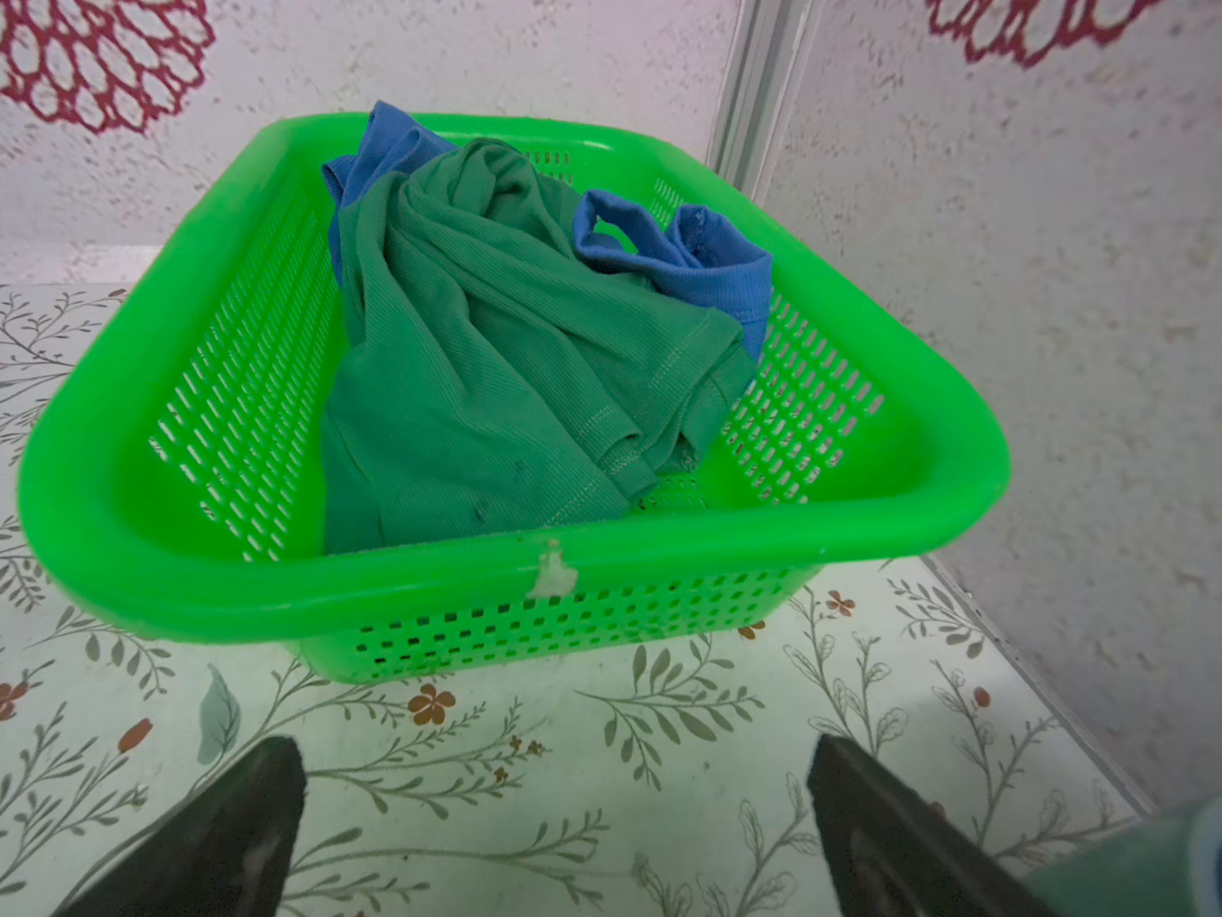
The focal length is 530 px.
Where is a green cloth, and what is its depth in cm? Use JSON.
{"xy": [530, 386], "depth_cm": 22.8}
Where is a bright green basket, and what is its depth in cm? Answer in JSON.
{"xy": [859, 462], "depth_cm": 19.6}
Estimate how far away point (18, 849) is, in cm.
14.7
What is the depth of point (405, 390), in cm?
23.0
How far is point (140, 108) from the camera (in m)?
0.354
